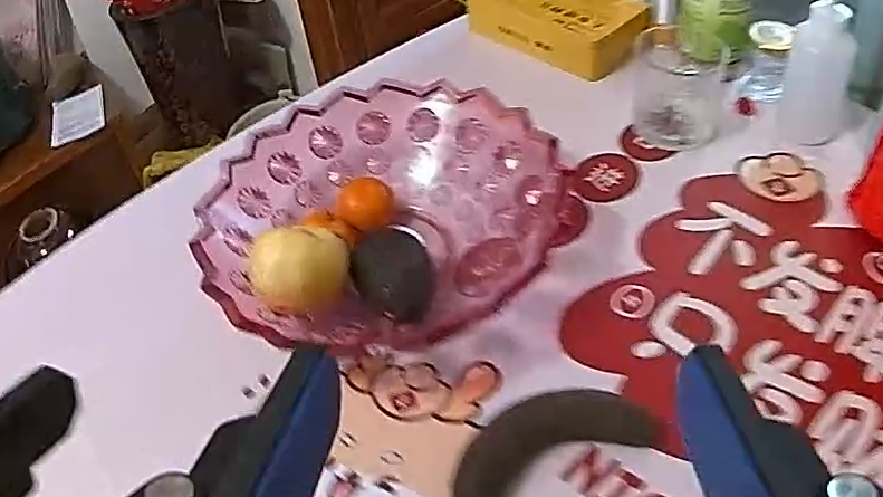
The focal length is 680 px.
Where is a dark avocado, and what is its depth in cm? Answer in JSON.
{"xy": [391, 273], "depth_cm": 44.0}
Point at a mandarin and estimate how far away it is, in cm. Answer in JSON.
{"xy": [363, 202], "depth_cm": 51.7}
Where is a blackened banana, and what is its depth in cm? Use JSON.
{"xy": [550, 432], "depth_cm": 38.7}
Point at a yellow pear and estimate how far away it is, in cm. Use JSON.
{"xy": [297, 266], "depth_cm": 41.6}
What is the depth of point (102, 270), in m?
0.518
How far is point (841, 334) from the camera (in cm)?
44.5
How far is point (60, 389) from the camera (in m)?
0.116
